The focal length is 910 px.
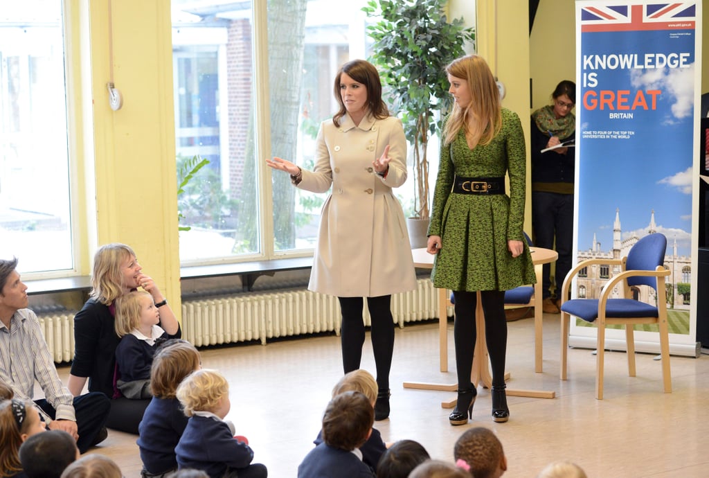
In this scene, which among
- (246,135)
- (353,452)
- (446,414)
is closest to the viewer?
(353,452)

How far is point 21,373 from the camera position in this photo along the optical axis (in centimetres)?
369

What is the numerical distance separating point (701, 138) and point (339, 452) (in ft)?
13.4

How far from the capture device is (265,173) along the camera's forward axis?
258 inches

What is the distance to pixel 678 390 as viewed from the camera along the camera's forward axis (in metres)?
4.88

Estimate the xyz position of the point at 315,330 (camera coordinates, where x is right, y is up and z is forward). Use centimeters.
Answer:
(-27, -64, 641)

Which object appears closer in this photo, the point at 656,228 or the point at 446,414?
the point at 446,414

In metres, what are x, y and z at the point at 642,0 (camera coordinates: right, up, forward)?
(1.77, 1.46, 5.62)

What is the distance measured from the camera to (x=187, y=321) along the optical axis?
5992 millimetres

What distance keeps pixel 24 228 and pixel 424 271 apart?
2.91 m

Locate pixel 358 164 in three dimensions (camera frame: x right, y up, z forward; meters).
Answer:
(0.02, 0.34, 4.18)

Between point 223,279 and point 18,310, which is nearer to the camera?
point 18,310

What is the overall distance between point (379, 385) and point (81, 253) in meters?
2.61

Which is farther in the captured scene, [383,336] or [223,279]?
[223,279]

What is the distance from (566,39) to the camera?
738cm

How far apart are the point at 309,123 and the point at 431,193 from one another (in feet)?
3.61

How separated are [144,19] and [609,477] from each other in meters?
3.80

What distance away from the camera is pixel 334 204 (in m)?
4.26

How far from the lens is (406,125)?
6.69 meters

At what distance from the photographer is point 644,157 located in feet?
18.5

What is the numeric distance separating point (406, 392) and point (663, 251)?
160 cm

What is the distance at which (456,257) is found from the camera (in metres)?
4.15

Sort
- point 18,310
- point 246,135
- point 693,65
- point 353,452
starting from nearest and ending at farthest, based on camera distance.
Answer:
point 353,452
point 18,310
point 693,65
point 246,135
